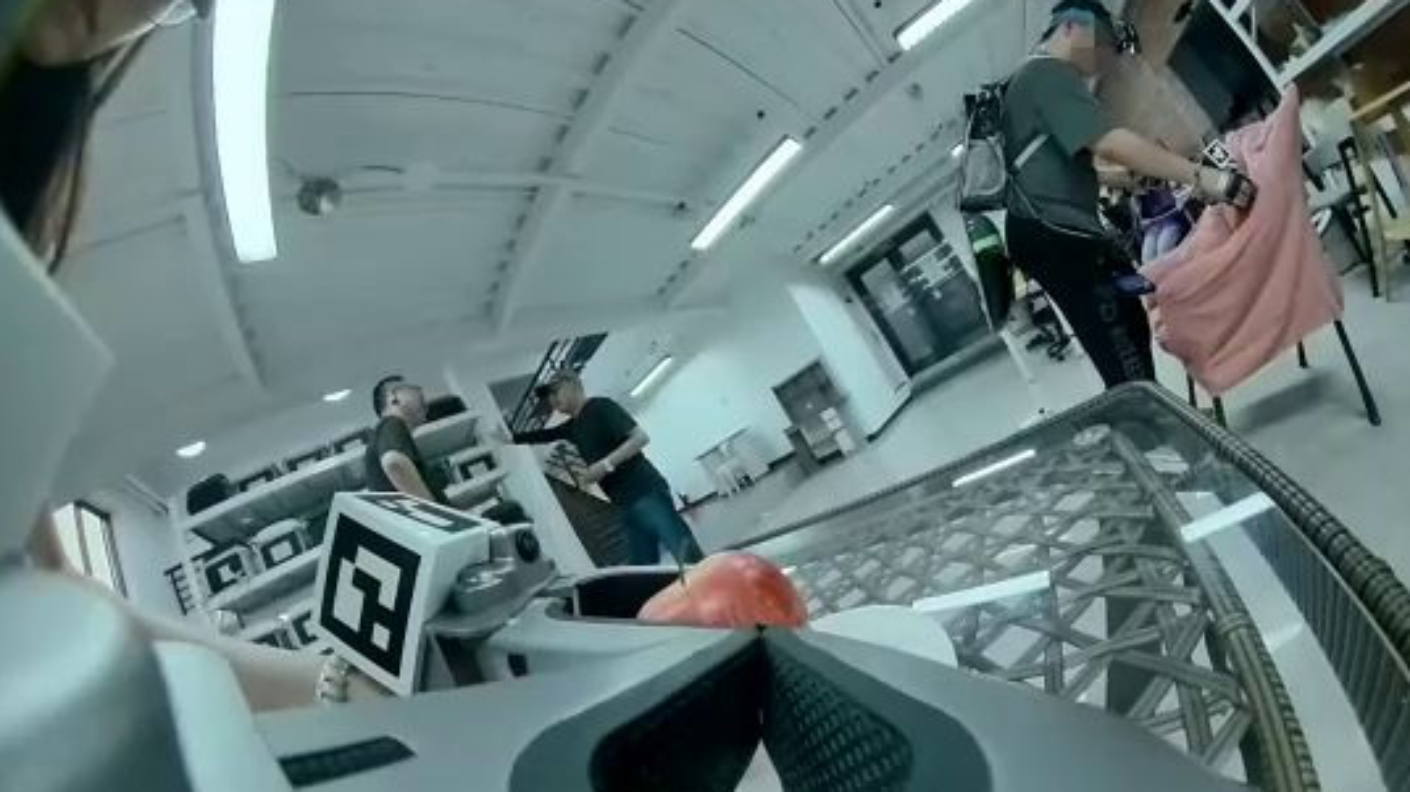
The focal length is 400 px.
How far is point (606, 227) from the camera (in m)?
3.001
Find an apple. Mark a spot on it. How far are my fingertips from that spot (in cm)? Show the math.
Where the fingertips would meet: pixel (737, 617), depth ≈ 10.7 cm
Apple: pixel (729, 590), depth ≈ 16.3 cm
Forward = object depth − fingertip depth = 16.3 − 10.7 = 5.6 cm
Right of the fingertips ≈ -0.7 cm
Down from the fingertips ≈ 1.5 cm
Straight-line distance = √(forward² + right² + down²) = √(5.6² + (-0.7)² + 1.5²) = 5.8 cm
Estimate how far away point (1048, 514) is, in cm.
23.7
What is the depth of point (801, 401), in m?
5.095
